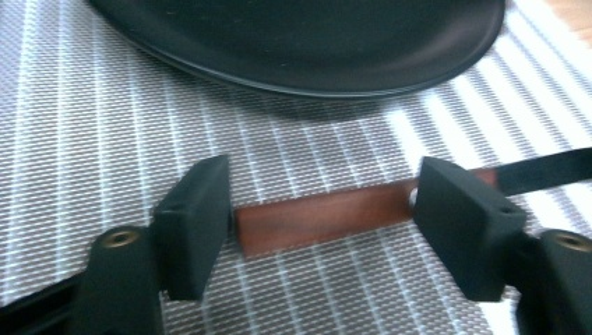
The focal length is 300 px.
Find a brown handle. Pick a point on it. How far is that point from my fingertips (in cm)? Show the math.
Where the fingertips would meet: at (321, 187), depth: about 11.4 cm
Brown handle: at (321, 217), depth: about 10.0 cm
Forward = object depth - fingertip depth = 10.0 - 11.4 = -1.4 cm
Right of the fingertips: about -0.1 cm
Down from the fingertips: about 0.9 cm
Straight-line distance = sqrt(forward^2 + right^2 + down^2) = sqrt((-1.4)^2 + (-0.1)^2 + 0.9^2) = 1.7 cm
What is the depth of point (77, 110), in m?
0.115
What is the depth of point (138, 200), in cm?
10.3
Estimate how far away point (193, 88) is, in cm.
12.7
